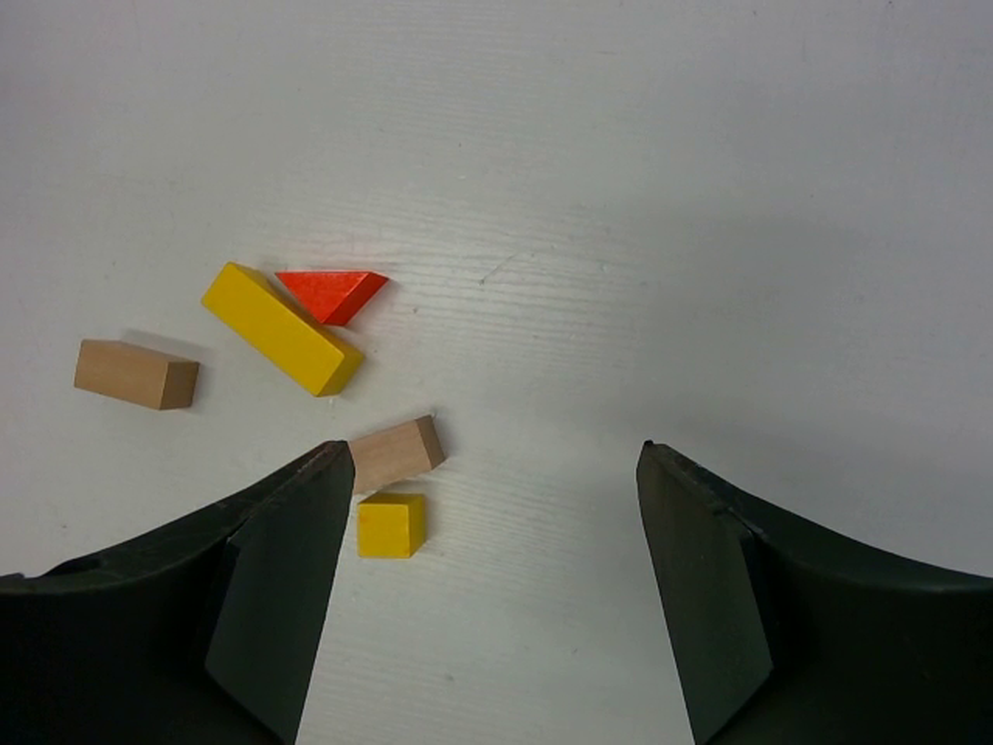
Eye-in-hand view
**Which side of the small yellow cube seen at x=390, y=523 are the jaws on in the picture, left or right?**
Right.

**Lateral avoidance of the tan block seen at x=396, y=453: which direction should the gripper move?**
Right.

